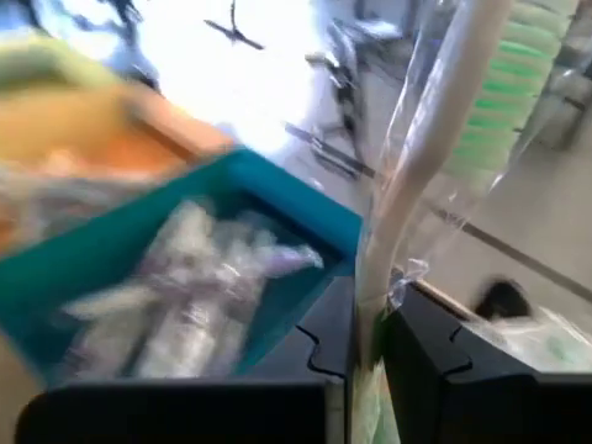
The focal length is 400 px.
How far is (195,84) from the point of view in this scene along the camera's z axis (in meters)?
2.495

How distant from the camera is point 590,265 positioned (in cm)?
173.7

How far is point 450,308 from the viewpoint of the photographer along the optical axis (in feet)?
1.183

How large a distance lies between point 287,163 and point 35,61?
1.444m

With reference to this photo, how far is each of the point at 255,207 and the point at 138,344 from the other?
18.7 centimetres

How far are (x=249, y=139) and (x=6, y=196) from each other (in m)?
1.770

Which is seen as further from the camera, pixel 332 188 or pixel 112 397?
pixel 332 188

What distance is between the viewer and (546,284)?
1.623 m

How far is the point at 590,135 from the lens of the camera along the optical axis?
2757 mm

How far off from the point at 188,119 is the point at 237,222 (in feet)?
0.511

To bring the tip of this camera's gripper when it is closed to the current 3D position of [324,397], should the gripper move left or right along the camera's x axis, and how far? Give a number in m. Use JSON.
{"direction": "left", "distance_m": 0.018}

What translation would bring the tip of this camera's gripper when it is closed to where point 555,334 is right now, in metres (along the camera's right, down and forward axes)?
(0.155, 0.058, 0.147)

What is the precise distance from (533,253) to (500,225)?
8.18 inches

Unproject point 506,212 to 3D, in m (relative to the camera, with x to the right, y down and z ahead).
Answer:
(1.090, -0.048, 1.977)

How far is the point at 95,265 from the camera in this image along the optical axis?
350 millimetres

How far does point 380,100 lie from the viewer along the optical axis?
2.660 meters

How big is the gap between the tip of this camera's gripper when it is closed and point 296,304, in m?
0.263

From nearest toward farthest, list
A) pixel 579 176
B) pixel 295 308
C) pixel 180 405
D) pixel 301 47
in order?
pixel 180 405 → pixel 295 308 → pixel 579 176 → pixel 301 47

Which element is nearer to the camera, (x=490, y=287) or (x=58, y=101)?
(x=490, y=287)

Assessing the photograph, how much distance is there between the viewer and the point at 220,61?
278.9 cm

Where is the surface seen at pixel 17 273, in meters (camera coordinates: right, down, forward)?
(-0.197, 0.036, 0.301)

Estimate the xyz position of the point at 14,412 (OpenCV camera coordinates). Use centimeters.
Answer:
(-18.7, 12.7, 28.3)

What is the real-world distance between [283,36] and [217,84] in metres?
1.055

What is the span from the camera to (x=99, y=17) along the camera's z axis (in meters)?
2.954

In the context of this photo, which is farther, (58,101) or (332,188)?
(332,188)

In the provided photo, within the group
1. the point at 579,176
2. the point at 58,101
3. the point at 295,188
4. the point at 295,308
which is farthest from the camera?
the point at 579,176

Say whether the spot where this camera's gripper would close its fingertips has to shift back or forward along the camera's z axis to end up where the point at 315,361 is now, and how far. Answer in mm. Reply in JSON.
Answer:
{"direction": "back", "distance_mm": 47}
